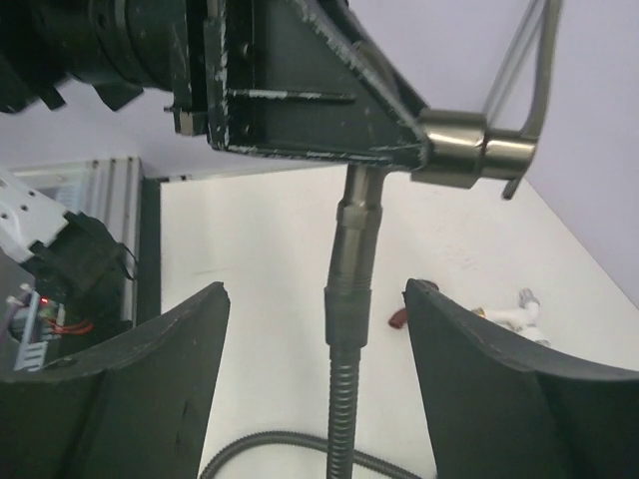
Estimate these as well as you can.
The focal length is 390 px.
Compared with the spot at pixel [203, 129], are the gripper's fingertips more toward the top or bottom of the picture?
bottom
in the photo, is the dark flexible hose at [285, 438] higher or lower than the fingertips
lower
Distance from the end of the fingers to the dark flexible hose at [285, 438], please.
13.8 inches
